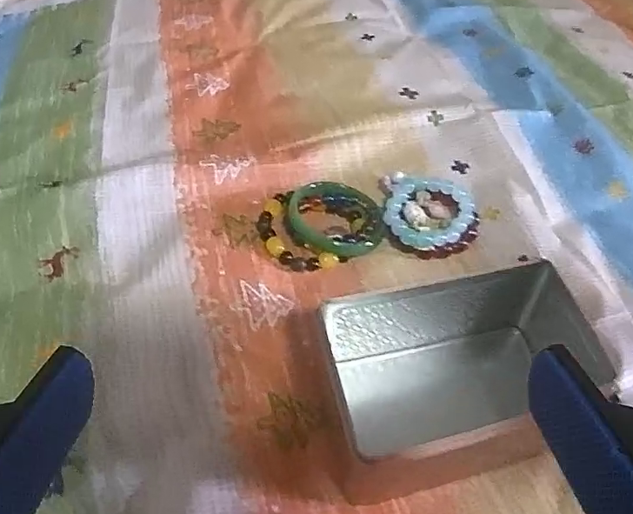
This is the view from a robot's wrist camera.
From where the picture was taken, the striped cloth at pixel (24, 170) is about 42 cm away.
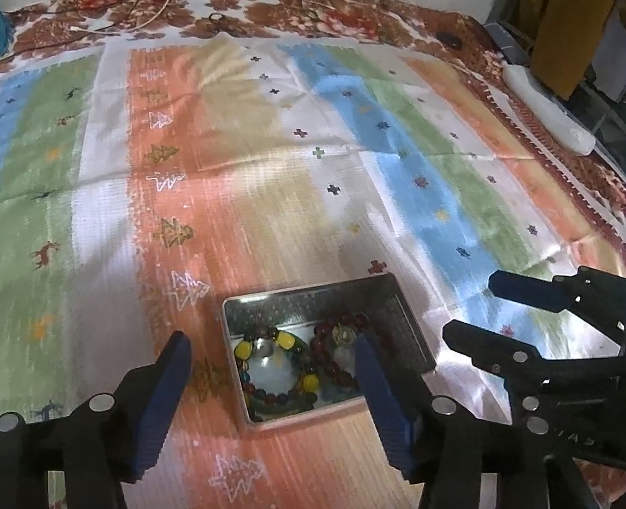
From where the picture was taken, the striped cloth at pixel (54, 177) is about 31 cm away.
